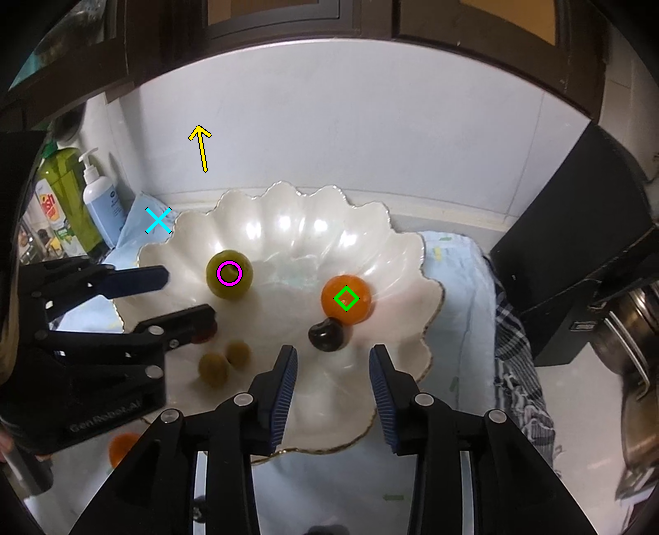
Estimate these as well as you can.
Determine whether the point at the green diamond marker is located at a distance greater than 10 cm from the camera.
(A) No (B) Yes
(B)
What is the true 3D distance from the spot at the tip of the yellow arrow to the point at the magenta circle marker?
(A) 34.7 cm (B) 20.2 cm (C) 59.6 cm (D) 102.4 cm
(B)
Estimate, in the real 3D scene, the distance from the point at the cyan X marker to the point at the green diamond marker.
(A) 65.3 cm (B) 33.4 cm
(B)
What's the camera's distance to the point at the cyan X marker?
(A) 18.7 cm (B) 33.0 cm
(B)
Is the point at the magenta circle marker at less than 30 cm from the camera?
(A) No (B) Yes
(B)
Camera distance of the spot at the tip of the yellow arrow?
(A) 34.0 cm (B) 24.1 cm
(B)
